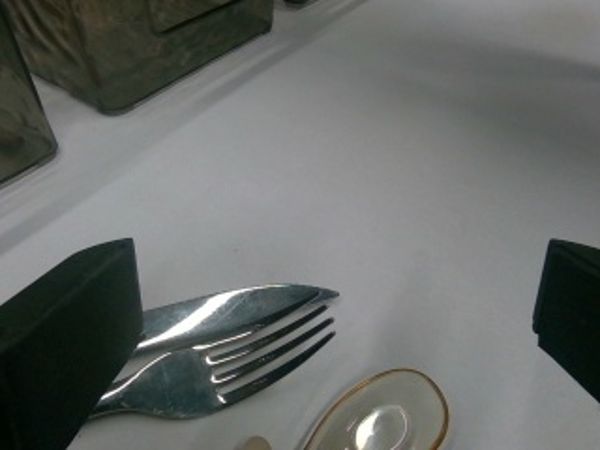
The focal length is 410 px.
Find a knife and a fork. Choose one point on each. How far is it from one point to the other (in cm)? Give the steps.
Knife: pixel (199, 321), depth ≈ 14.2 cm
Fork: pixel (175, 389), depth ≈ 12.5 cm
Offset across the image ≈ 1.7 cm
Depth offset = 14.2 - 12.5 = 1.7 cm
Straight-line distance = √(offset across the image² + depth offset²) = √(1.7² + 1.7²) = 2.4 cm
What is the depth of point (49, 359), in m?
0.06
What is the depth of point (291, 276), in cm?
16.1
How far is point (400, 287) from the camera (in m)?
0.16
